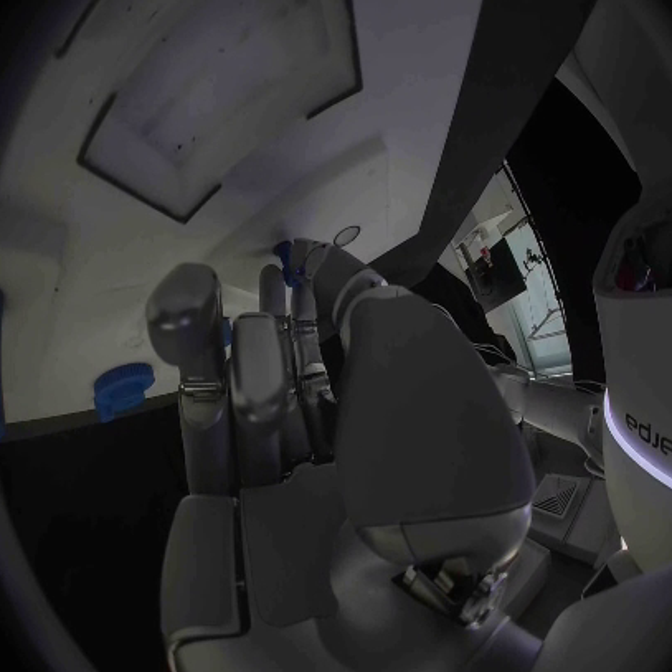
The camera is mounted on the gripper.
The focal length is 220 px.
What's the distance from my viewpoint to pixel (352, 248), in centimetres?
Around 18.8 centimetres.
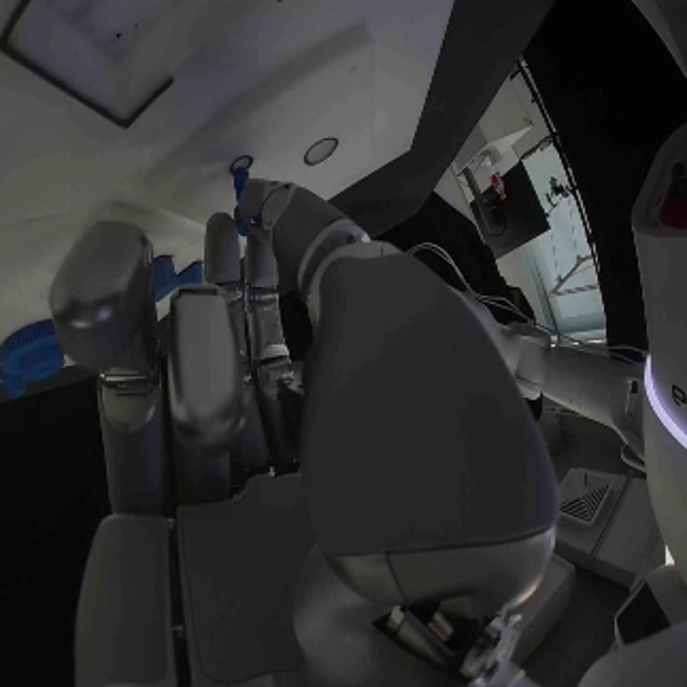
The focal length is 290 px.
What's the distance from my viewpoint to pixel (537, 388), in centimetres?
Around 48.4 centimetres.
